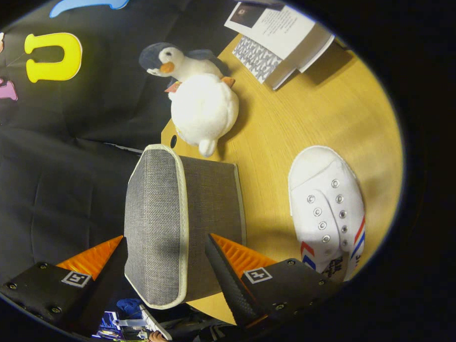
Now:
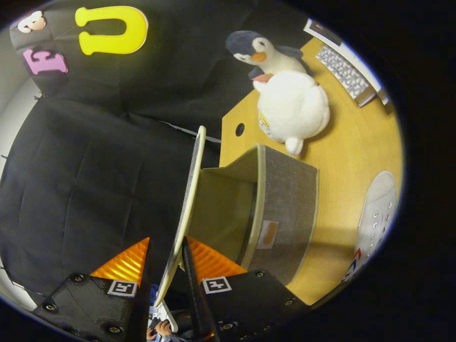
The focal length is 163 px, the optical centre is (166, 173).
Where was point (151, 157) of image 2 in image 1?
[101, 179]
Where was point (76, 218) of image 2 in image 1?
[41, 245]
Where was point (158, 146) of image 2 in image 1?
[105, 167]
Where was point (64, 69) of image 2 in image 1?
[15, 97]
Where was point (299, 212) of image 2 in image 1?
[208, 208]
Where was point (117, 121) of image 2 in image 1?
[65, 146]
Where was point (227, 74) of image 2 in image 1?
[156, 89]
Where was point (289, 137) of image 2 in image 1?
[201, 140]
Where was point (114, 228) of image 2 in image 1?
[77, 251]
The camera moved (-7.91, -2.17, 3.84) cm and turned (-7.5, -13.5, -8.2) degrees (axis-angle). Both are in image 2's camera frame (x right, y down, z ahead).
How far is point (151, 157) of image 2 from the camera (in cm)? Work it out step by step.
Match in image 1: (101, 179)
Lens distortion: small
With the camera's turn undone = (101, 179) rotated by (7.5, 13.5, 8.2) degrees = (143, 152)
Shift in x = 143 - 151 = -8 px, too small to triangulate
Depth ≈ 99.7 cm
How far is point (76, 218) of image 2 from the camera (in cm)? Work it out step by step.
Match in image 1: (41, 245)
Lens distortion: too large to triangulate
Depth ≈ 84.4 cm
